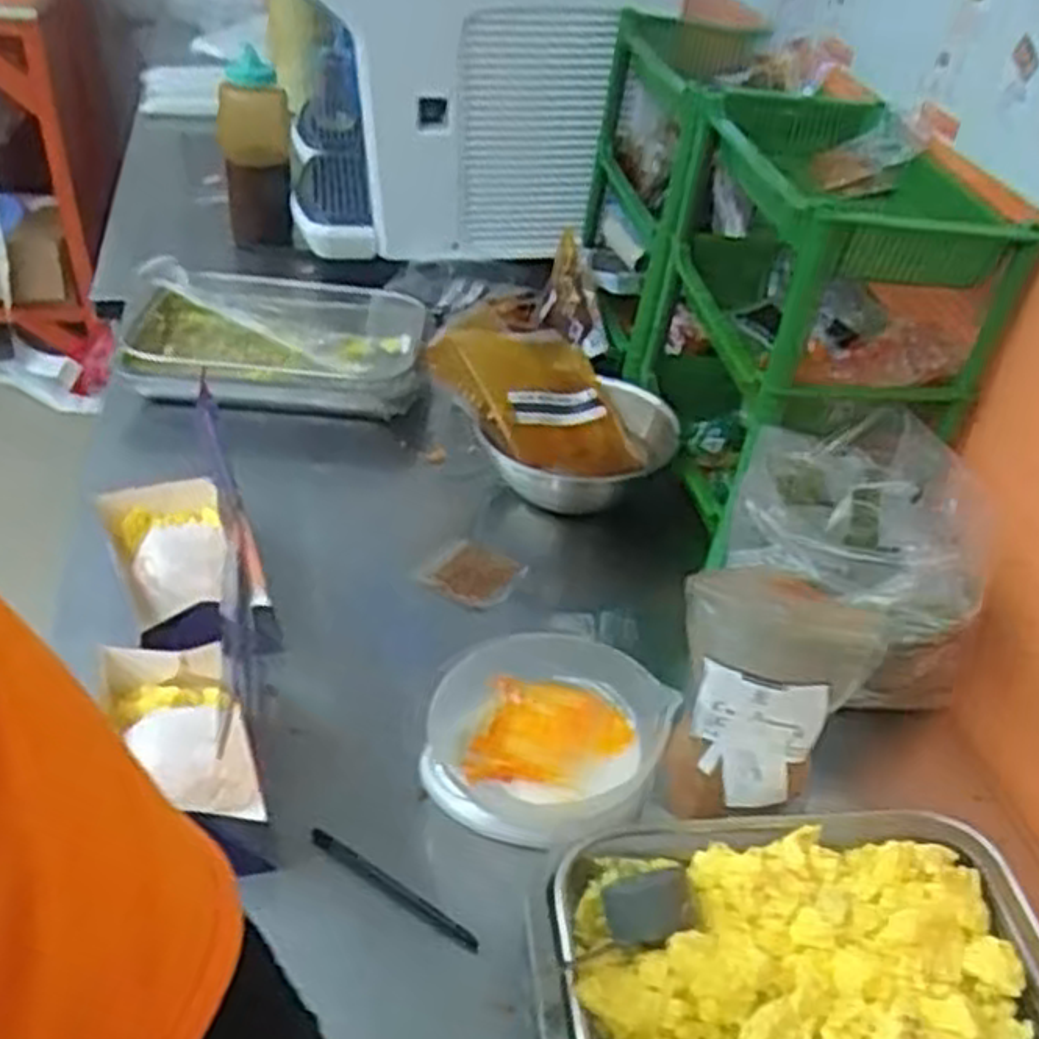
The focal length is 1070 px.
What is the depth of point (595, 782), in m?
0.678
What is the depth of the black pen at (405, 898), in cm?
68.0
